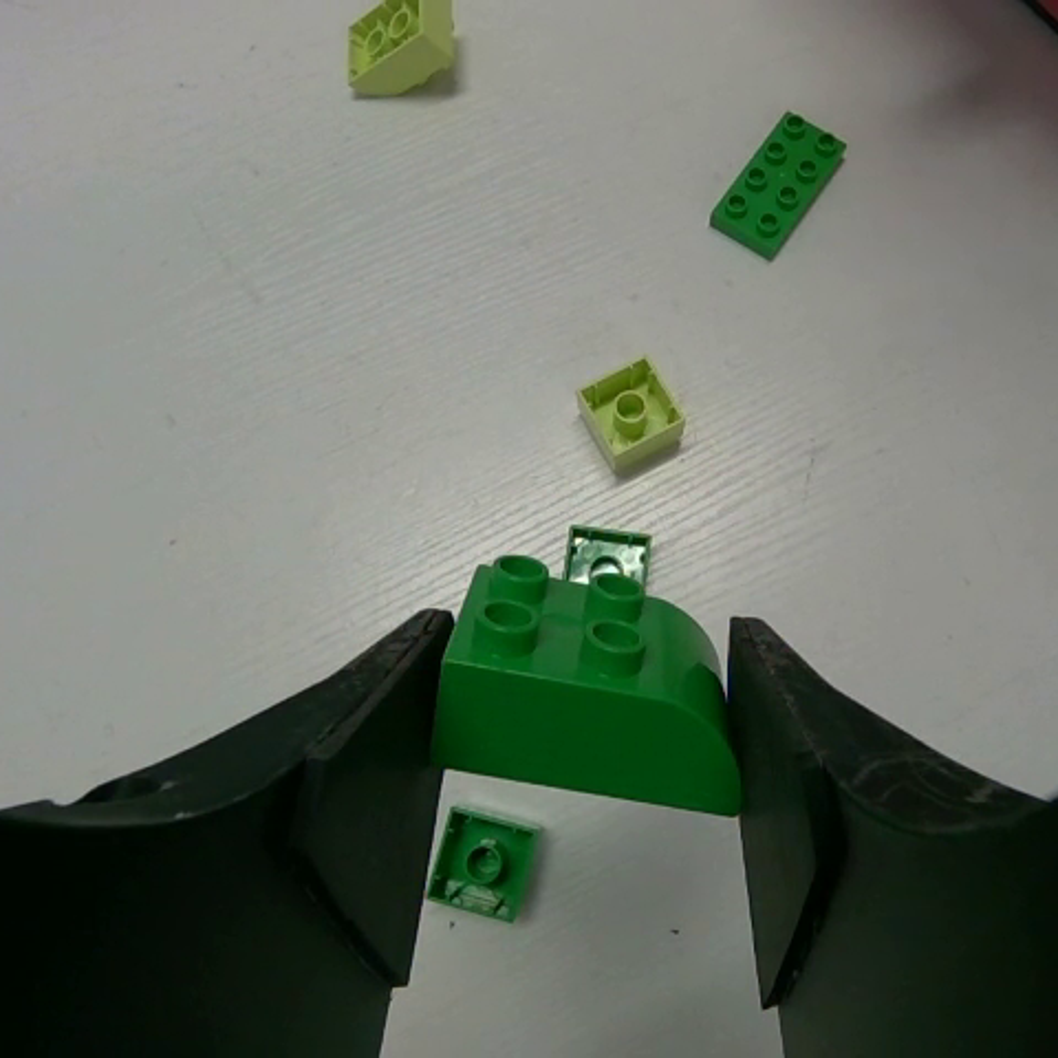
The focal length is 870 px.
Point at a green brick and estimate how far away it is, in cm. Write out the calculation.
Position in the image: (794, 166)
Edge pixels: (749, 164), (808, 206)
Apparent size = √((808 − 749)² + (206 − 164)²) = 72 px
Actual size ≈ 3.2 cm
Depth = focal length × actual size / apparent size = 870 × 3.2 / 72 = 38.7 cm
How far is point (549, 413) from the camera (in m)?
0.358
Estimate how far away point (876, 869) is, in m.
0.067
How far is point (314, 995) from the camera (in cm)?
8.6
